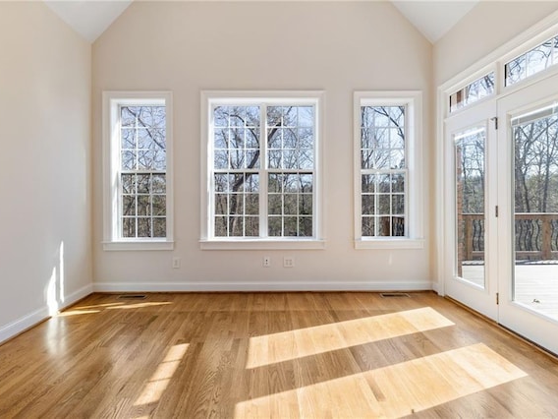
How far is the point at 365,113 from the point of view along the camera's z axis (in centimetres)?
443

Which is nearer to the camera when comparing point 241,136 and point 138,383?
point 138,383

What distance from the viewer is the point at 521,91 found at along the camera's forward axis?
9.35 feet

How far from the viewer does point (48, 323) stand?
3.13 meters

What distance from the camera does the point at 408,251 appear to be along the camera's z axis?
14.2ft

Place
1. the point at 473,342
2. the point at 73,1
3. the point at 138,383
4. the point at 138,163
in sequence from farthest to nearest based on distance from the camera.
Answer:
the point at 138,163 → the point at 73,1 → the point at 473,342 → the point at 138,383

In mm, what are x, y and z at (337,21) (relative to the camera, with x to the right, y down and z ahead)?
(733, -2372, 4230)

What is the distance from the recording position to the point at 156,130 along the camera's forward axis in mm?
4339

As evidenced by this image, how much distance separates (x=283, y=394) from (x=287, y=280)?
2.32 m

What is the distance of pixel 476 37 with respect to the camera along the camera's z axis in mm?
3441

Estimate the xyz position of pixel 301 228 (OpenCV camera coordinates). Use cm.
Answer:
(29, 25, 441)

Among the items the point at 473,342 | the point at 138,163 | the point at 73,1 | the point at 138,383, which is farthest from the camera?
the point at 138,163

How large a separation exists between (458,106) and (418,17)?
1230mm

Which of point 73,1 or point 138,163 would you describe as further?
point 138,163

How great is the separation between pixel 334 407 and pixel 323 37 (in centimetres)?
404

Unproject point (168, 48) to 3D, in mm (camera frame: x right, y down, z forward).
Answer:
(-1397, -2027, 4163)

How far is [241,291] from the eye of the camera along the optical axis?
422 centimetres

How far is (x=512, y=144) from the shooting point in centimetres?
299

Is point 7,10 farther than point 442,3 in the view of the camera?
No

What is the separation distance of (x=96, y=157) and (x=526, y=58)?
461cm

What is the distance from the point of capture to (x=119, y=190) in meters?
4.30

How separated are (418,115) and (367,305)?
2456 mm

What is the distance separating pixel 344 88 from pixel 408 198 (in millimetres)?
1653
